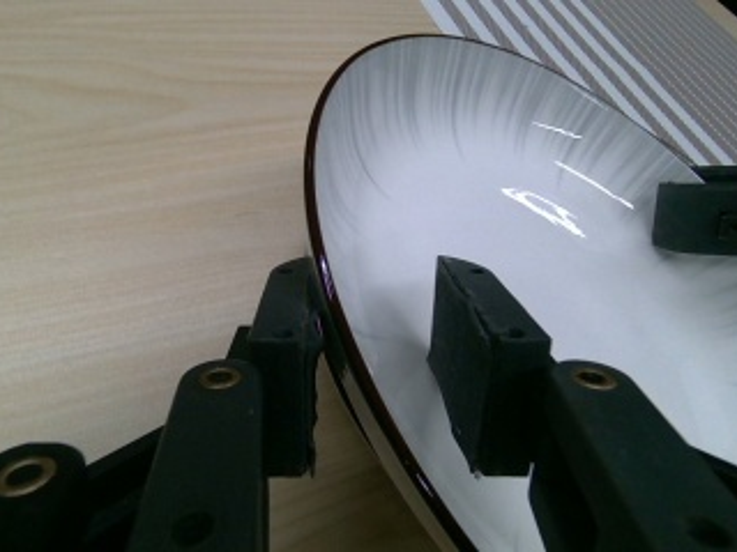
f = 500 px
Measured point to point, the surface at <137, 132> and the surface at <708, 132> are 332 mm apart.
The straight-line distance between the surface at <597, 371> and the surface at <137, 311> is 126 mm.
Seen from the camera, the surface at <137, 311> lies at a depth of 146 mm.
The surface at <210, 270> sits 162 mm from the camera.
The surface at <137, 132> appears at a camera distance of 183 mm.
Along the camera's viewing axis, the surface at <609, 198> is 202 mm out.
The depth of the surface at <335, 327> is 83 mm.
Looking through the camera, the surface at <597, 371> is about 73 mm away.
